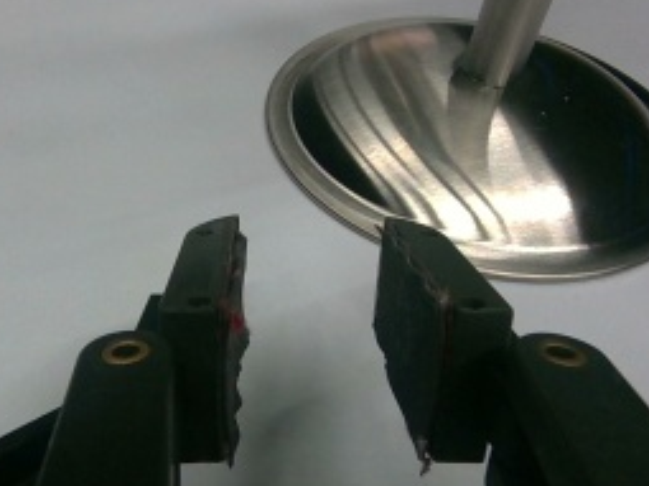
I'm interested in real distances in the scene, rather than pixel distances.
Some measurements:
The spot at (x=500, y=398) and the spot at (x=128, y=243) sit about 0.113 metres from each other.
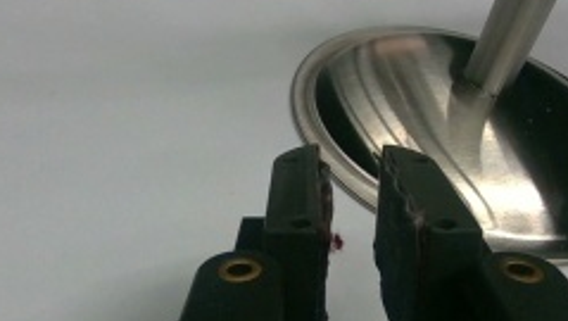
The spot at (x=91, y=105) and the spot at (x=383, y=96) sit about 0.112 metres from each other.
